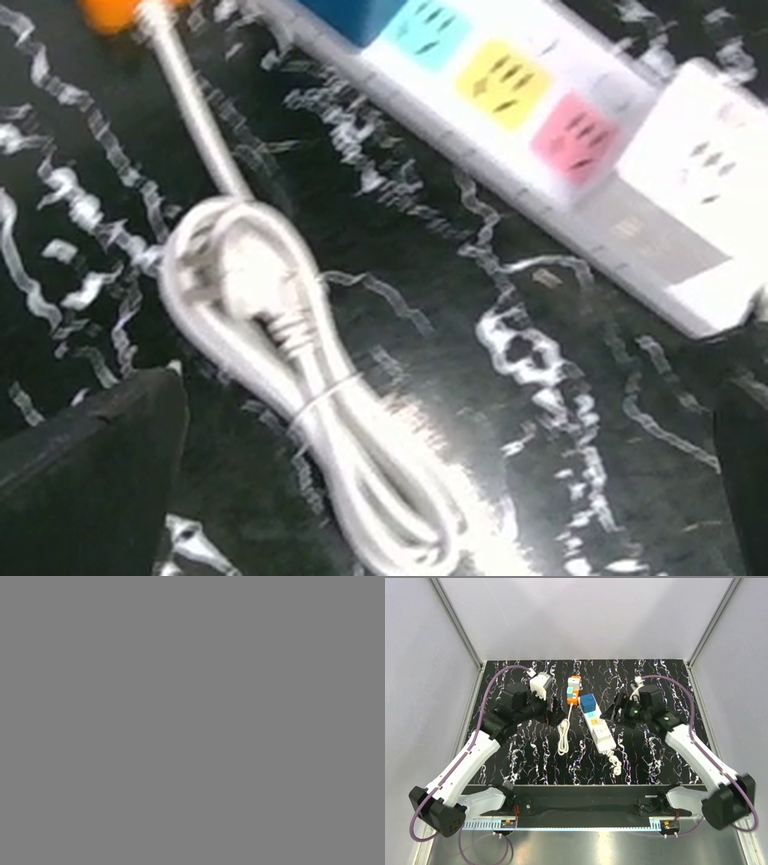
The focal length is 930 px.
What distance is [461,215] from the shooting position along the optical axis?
41.9cm

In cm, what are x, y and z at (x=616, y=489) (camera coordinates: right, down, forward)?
(10.3, 8.9, 40.3)

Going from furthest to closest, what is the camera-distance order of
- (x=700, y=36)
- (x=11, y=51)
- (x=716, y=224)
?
(x=700, y=36)
(x=11, y=51)
(x=716, y=224)

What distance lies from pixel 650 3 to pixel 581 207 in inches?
5.41

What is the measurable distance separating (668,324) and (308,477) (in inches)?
6.97

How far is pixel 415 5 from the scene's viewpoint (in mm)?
402

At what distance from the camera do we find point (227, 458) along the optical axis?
1.267 feet

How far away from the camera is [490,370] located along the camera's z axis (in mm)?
407

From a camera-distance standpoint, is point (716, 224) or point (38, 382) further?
point (38, 382)

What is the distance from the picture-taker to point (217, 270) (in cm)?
37.0

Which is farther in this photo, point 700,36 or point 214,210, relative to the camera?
point 700,36

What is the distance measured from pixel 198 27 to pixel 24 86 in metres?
0.078

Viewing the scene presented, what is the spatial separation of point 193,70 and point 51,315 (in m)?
0.122

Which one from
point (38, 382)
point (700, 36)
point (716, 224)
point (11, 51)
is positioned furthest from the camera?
point (700, 36)

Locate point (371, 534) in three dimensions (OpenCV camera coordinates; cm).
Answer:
(-0.4, 9.3, 35.1)

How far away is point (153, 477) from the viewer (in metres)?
0.140

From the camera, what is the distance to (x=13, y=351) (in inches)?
15.13

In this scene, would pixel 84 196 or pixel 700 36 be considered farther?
pixel 700 36

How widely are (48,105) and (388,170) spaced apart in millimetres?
147

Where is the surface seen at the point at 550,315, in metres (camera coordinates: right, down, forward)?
(0.075, 0.012, 0.415)

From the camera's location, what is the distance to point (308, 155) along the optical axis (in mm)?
415

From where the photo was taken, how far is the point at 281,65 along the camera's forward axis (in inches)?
16.60

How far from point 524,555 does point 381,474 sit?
0.076m
